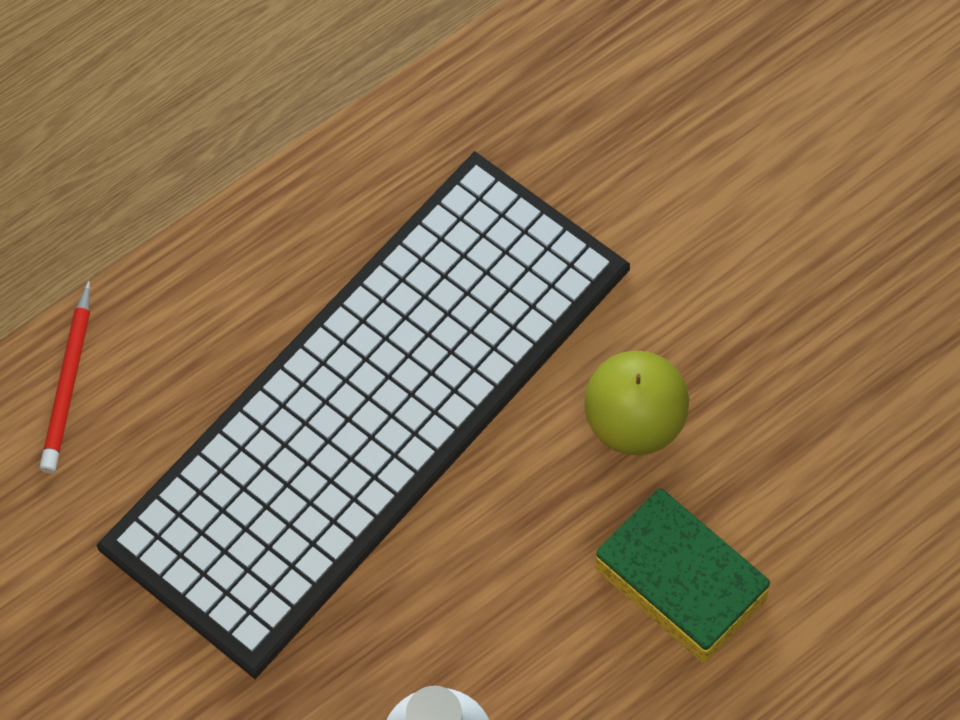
[request] Depth estimate for the keyboard @ (362, 413), please. Give it in metres.
[reply] Its depth is about 1.70m.
[request] Camera distance of the sponge @ (682, 575)? Give it in metres.
[reply] 1.64m.
[request] What's the depth to the pen @ (66, 384)? Give it in metres.
[reply] It's about 1.73m away.
[request] So is point (445, 255) further from the camera than 1m, would you say? (yes/no)
[reply] Yes.
[request] Work out how far point (606, 391) is from the camera's viewpoint. Give it in metres.
[reply] About 1.67m.
[request] Judge whether point (693, 279) lies more than 1m away from the camera. (yes/no)
[reply] Yes.
